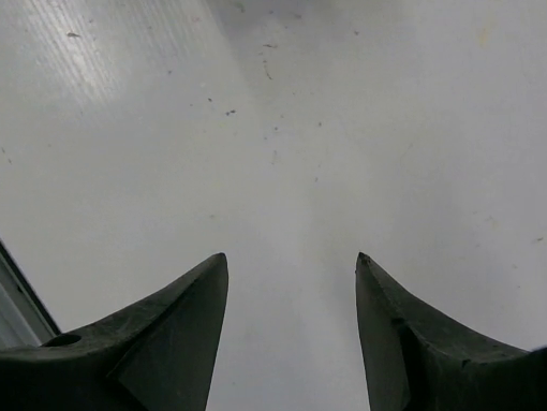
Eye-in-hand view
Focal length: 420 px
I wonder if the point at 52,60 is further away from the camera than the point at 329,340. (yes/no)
no
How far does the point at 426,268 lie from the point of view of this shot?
333 millimeters
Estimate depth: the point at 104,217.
304 millimeters
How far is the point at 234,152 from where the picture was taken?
302 millimeters
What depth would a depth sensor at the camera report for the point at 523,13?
296 millimeters
